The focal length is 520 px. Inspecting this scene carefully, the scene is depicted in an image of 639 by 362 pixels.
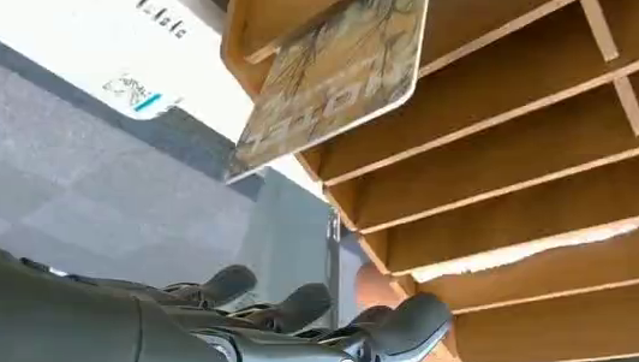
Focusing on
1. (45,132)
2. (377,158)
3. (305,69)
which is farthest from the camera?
(45,132)

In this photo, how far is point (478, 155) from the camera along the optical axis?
18.8 cm

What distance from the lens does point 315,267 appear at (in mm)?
1407

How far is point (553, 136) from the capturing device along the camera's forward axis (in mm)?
173

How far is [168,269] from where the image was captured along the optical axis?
2.35m

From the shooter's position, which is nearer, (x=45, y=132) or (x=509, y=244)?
(x=509, y=244)

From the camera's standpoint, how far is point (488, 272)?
0.21 m

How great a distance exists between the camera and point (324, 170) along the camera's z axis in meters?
0.20

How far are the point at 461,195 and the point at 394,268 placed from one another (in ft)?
0.16

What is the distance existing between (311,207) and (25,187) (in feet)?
3.38

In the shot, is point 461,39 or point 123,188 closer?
point 461,39

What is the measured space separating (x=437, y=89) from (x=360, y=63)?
0.07 metres

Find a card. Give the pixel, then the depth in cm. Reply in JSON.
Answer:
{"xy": [339, 67], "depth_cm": 12.8}

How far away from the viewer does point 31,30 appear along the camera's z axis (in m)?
0.21

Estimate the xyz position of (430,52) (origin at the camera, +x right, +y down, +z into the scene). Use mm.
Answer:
(33, -39, 159)

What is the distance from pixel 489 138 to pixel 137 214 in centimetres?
187.1

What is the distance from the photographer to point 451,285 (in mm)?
221

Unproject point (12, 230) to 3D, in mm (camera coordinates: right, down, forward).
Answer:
(-1228, 197, 2006)
